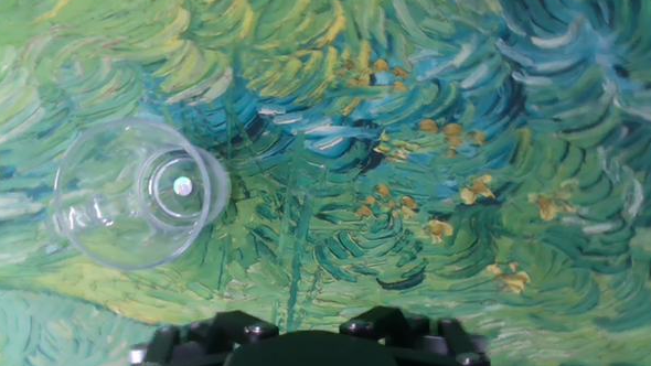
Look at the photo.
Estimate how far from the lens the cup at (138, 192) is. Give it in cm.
42.2 cm
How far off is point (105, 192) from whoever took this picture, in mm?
421 mm
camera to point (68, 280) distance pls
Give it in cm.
42.2 cm
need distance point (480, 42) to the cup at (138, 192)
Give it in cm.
32.0 cm
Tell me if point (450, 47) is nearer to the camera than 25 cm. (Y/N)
N
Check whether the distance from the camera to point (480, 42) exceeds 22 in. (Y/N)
N
